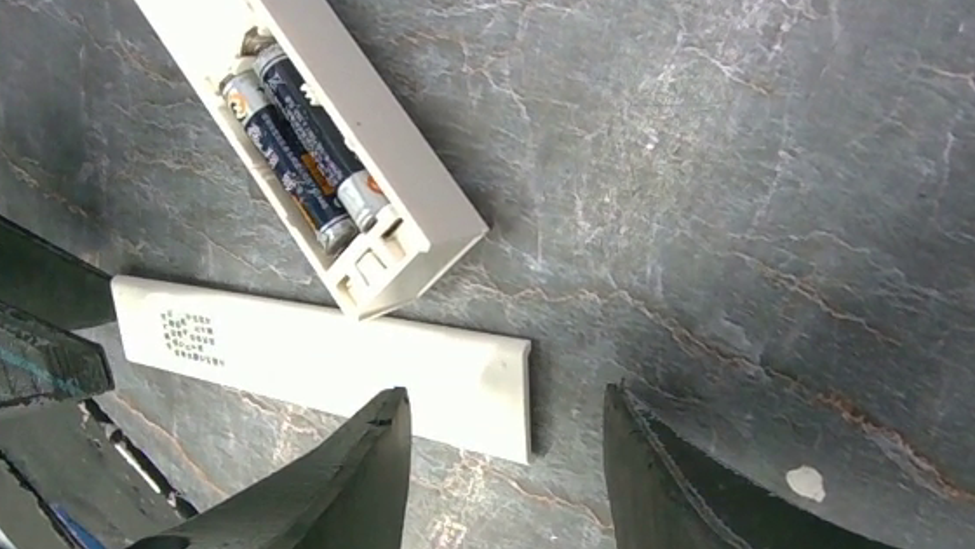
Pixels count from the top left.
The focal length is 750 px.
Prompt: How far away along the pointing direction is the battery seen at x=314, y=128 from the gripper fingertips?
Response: About 1.6 inches, forward only.

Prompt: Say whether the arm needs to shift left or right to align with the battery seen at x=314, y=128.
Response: I'd say left.

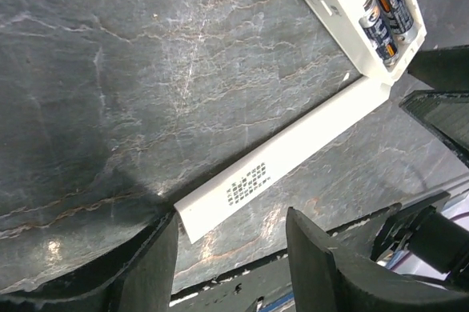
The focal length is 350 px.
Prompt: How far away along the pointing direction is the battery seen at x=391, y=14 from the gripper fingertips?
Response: About 2.2 inches, forward only.

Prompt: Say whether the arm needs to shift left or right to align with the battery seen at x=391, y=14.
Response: I'd say right.

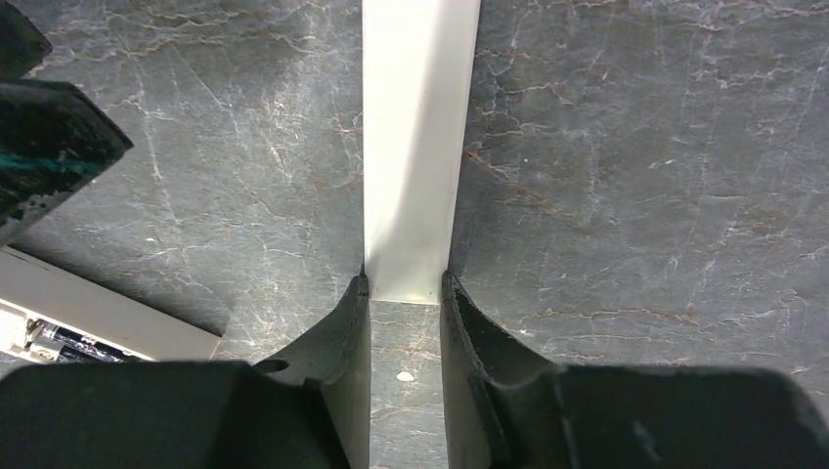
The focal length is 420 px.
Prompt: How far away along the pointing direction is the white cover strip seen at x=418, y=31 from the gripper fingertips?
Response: About 1.1 inches, forward only.

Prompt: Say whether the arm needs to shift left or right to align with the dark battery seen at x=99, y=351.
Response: I'd say left.

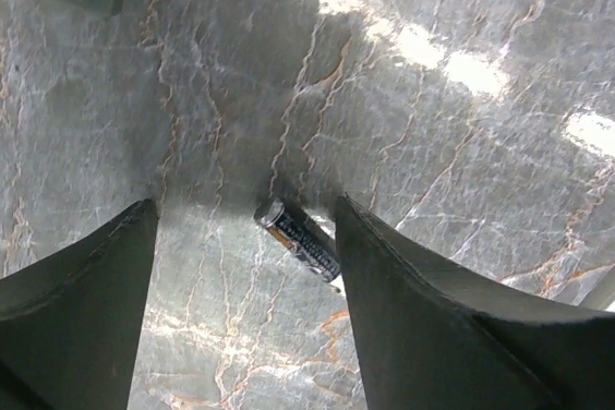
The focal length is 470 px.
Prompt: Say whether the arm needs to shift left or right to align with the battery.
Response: I'd say right.

